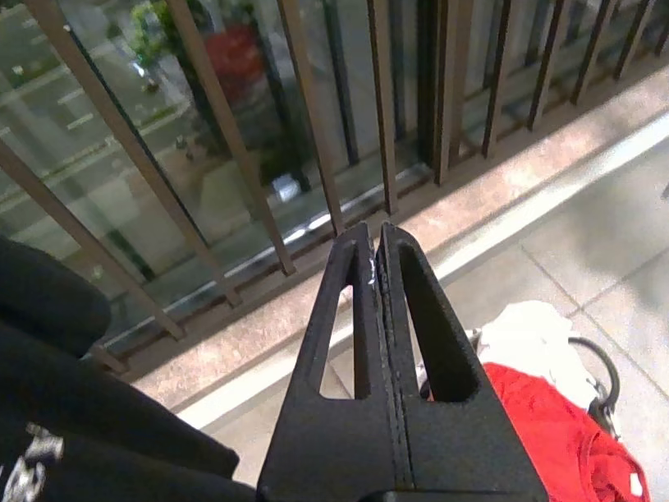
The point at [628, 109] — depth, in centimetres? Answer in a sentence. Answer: Measured from the camera, the point at [628, 109] is 125.1 cm away.
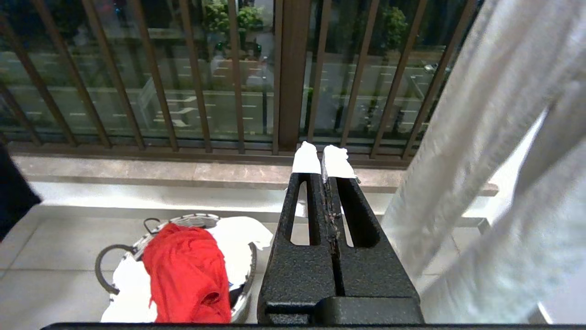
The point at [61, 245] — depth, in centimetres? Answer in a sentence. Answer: Measured from the camera, the point at [61, 245] is 115.4 cm away.
